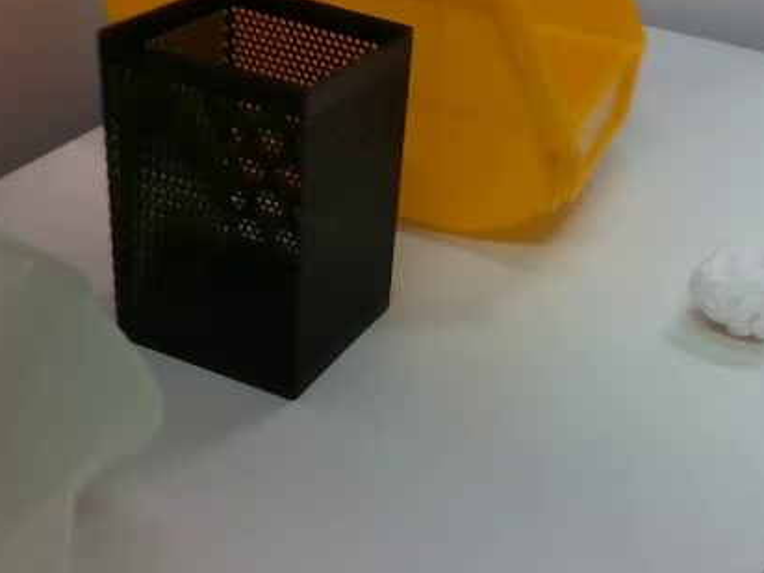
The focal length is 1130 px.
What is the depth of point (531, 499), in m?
0.344
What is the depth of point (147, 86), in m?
0.331
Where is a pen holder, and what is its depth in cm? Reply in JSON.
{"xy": [256, 101], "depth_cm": 31.9}
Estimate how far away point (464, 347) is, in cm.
40.9
